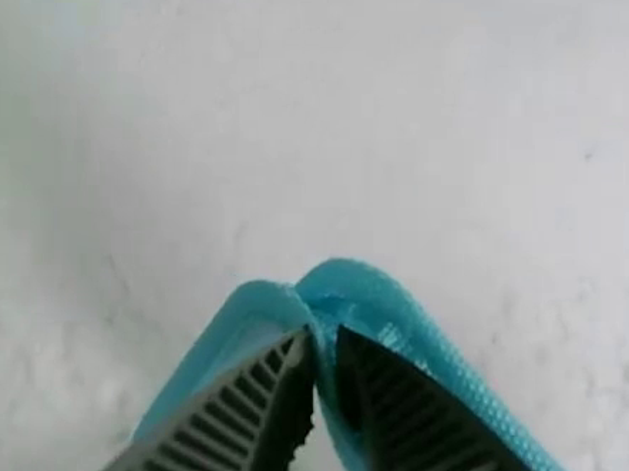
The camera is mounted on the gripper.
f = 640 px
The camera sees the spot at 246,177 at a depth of 0.299 meters.
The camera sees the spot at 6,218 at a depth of 0.288 meters.
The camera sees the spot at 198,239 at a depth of 0.295 meters.
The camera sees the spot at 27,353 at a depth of 0.285 meters.
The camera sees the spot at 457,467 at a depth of 0.089 meters.
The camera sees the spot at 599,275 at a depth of 0.314 meters.
